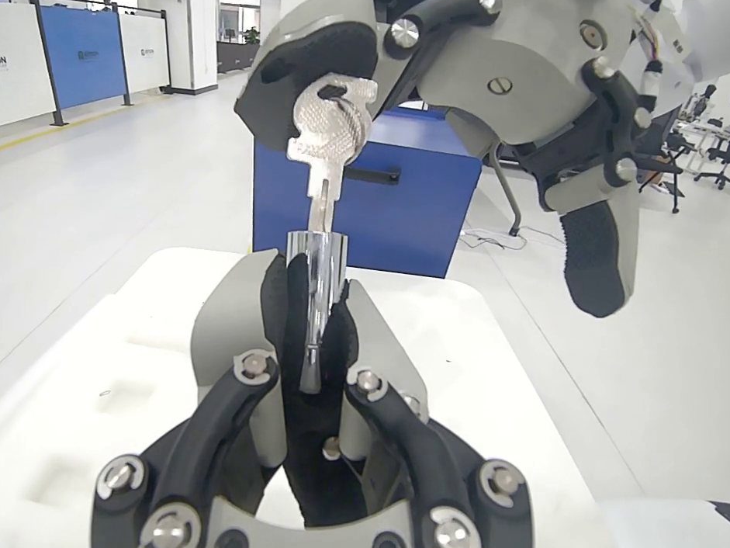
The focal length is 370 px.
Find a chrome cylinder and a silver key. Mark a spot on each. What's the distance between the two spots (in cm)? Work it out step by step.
Chrome cylinder: pixel (325, 251), depth: about 11.7 cm
Silver key: pixel (336, 126), depth: about 11.7 cm
Gap across the image: about 4.0 cm
Depth gap = 11.7 - 11.7 = 0.0 cm
Straight-line distance = sqrt(gap across the image^2 + depth gap^2) = sqrt(4.0^2 + 0.0^2) = 4.0 cm
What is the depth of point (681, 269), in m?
2.359
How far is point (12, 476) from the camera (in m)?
0.284
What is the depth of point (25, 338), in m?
1.271
